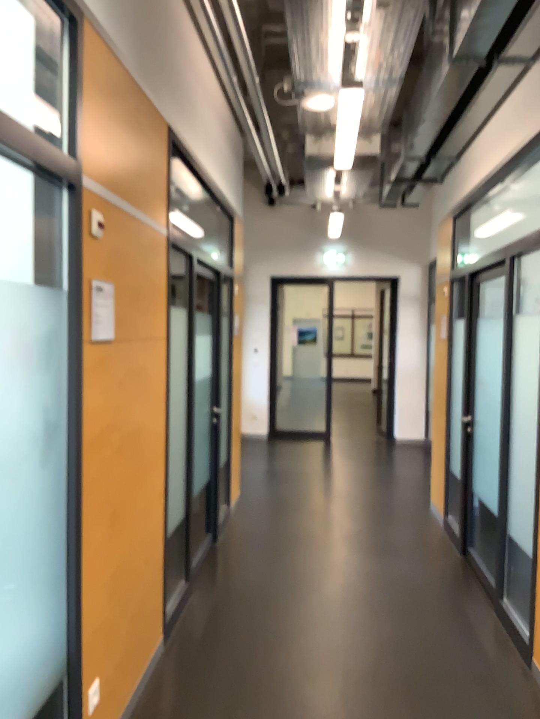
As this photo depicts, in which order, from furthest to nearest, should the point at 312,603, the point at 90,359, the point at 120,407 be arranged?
the point at 312,603, the point at 120,407, the point at 90,359

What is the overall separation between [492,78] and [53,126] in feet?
8.79

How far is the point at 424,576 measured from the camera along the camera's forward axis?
396cm

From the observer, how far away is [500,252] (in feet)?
12.1

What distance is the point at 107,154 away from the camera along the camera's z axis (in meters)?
2.15

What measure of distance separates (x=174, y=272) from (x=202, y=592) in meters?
1.96

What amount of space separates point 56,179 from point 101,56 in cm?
61

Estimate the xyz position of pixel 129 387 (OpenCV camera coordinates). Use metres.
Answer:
(-0.57, 0.15, 2.48)

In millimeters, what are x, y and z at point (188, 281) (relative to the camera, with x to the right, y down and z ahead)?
(-529, -466, 3994)

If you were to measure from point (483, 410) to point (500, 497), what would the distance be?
0.54 m

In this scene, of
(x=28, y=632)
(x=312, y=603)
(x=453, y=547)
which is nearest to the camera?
(x=28, y=632)

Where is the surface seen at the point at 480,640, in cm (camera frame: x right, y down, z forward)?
(110, 150, 315)

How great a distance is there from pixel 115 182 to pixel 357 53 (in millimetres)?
1932

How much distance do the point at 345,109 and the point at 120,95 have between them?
230 cm

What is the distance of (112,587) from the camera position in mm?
2287

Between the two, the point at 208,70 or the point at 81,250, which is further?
the point at 208,70

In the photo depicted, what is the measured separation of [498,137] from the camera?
3.63 metres

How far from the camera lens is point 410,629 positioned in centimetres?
326

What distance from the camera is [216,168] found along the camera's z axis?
4098 mm

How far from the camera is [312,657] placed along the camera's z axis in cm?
299

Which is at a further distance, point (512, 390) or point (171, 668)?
point (512, 390)

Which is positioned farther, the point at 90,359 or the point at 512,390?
the point at 512,390

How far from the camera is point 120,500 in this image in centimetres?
240
